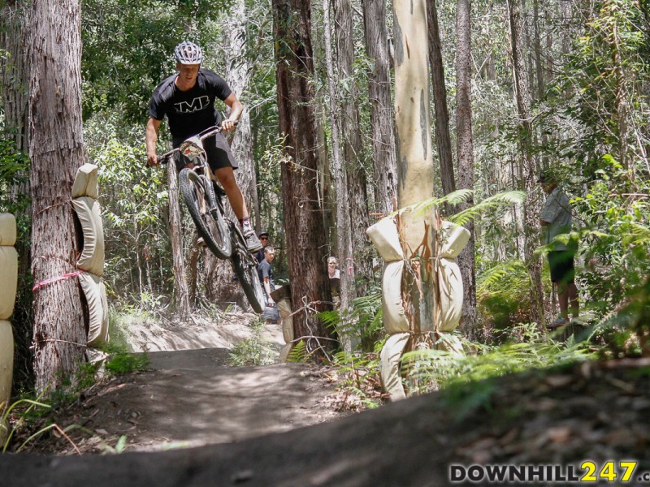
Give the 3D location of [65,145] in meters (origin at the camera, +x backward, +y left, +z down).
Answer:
(-7.07, 2.45, -0.92)

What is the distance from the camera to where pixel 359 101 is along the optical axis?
13564mm

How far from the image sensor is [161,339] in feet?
55.6

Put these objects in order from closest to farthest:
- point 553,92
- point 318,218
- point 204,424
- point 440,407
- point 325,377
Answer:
point 440,407, point 204,424, point 325,377, point 318,218, point 553,92

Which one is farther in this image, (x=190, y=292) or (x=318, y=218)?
(x=190, y=292)

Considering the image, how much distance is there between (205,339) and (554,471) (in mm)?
16422

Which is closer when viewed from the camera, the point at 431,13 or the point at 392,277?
the point at 392,277

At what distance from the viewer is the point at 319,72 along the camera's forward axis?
12.0 m

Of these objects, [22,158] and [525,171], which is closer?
[22,158]

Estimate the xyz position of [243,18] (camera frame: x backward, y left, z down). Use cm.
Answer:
(-2238, 243, -671)

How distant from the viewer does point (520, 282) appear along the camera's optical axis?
14.0 metres

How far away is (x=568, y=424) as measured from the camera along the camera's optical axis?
7.10 feet

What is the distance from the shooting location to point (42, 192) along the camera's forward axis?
6959 mm

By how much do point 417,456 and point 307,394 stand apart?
4.11 metres

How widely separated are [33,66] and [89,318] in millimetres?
2454

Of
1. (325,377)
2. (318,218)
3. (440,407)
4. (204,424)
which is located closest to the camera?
(440,407)

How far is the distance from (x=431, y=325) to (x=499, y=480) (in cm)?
368

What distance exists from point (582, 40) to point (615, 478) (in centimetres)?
871

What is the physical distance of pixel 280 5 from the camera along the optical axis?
29.3 ft

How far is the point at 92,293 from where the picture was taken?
701cm

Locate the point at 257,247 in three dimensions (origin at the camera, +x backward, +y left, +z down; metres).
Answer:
(-8.78, 0.79, 0.05)

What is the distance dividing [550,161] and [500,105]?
5.12 metres

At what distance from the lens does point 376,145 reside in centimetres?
1069
